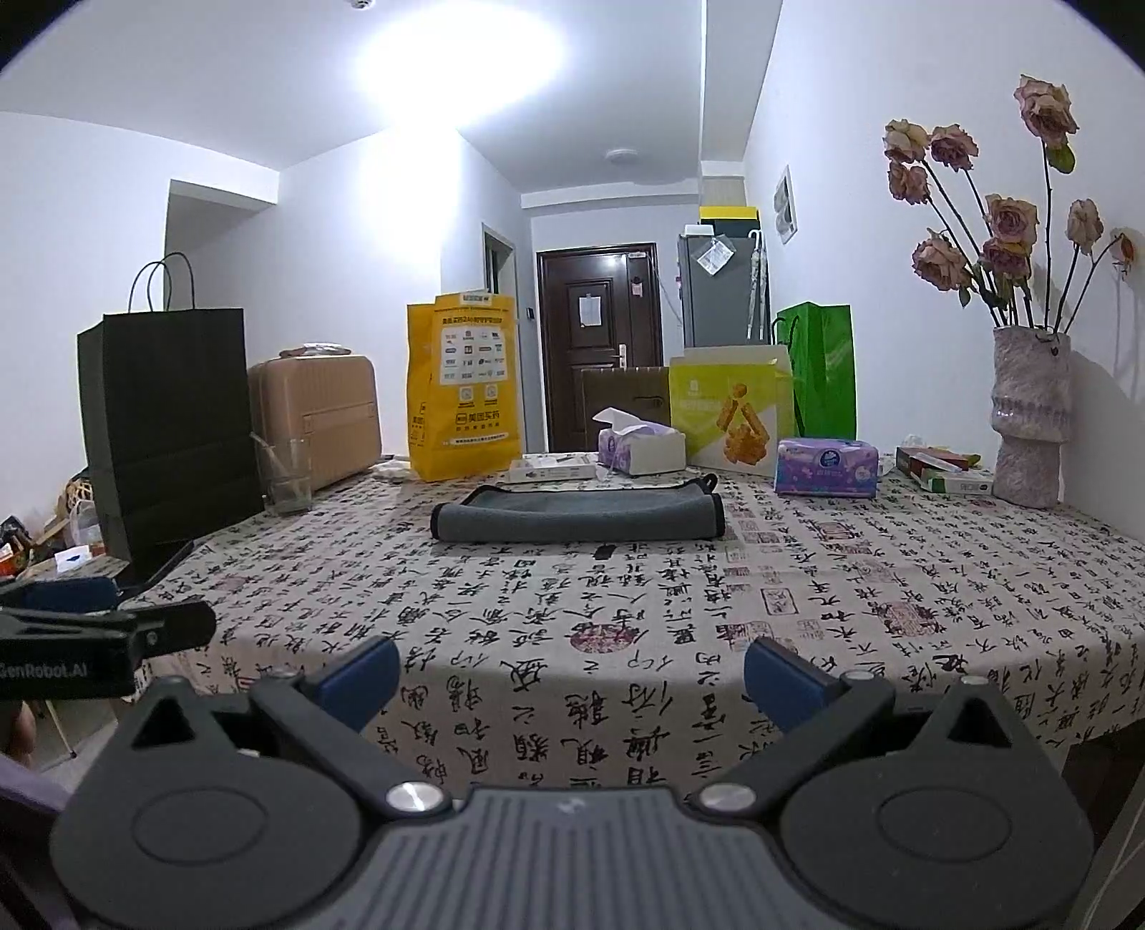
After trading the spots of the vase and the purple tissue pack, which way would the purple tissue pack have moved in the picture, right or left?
right
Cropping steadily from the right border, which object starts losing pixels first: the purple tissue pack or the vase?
the vase
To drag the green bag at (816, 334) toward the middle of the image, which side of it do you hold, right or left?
left
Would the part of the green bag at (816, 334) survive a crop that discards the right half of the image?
no
